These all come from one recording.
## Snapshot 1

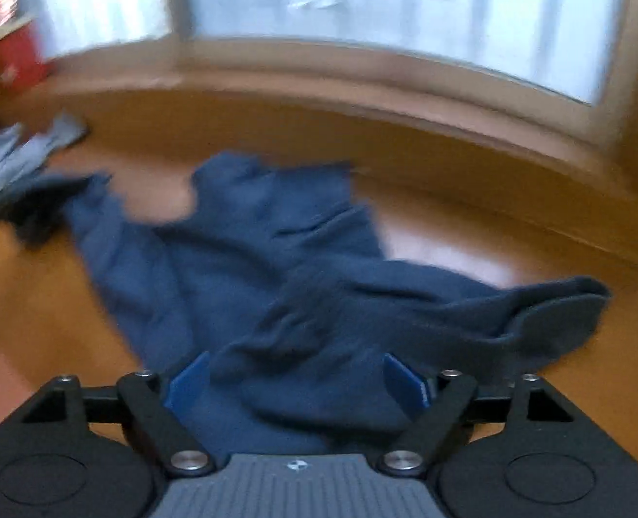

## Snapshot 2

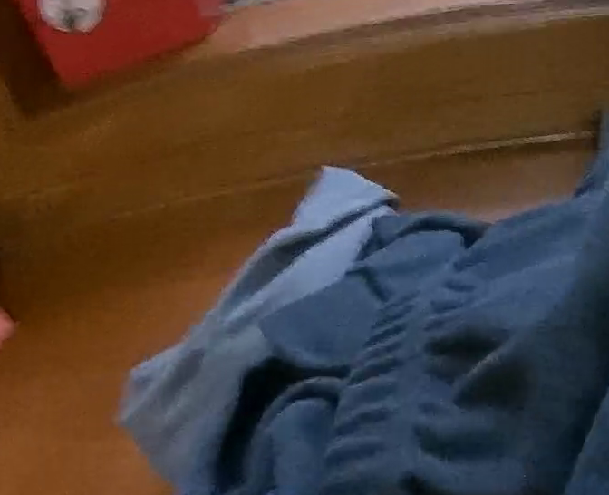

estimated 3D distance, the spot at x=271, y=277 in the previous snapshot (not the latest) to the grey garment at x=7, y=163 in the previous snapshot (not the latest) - 615 millimeters.
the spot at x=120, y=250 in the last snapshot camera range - 389 millimeters.
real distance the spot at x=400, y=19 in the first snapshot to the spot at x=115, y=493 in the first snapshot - 544 millimeters.
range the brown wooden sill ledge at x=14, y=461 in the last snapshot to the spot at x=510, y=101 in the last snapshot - 303 millimeters.
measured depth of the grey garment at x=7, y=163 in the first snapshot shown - 482 millimeters.
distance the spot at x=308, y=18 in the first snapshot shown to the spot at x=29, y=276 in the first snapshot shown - 528 millimeters.
